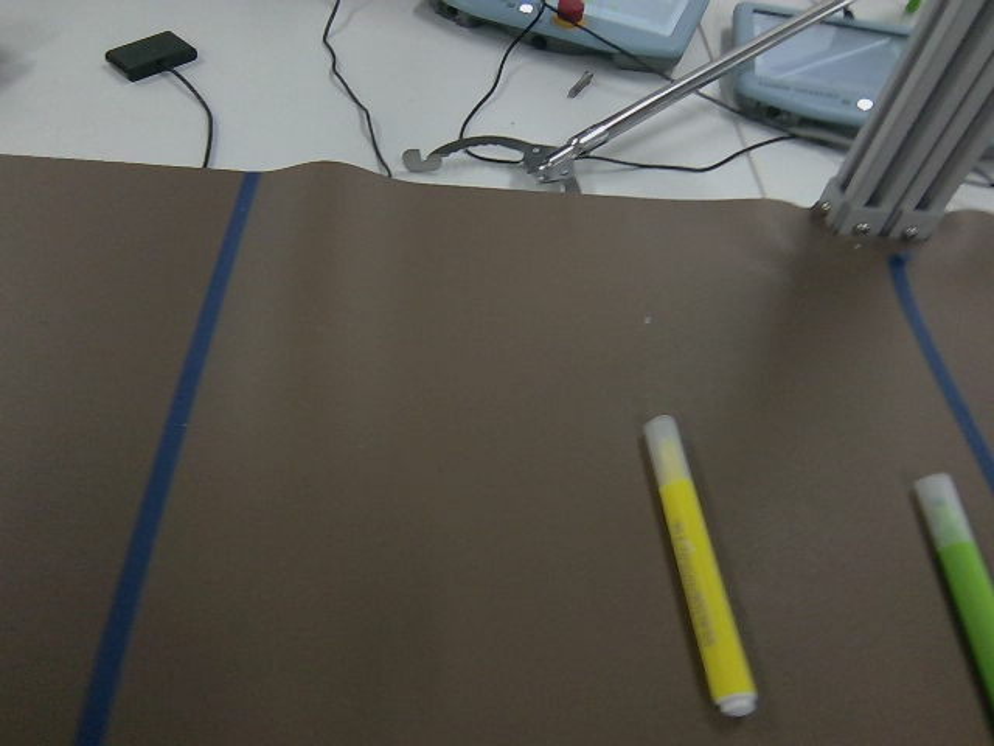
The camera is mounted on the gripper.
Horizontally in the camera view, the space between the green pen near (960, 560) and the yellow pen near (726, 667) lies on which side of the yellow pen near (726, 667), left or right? right
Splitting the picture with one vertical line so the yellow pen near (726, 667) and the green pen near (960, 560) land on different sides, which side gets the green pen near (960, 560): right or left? right
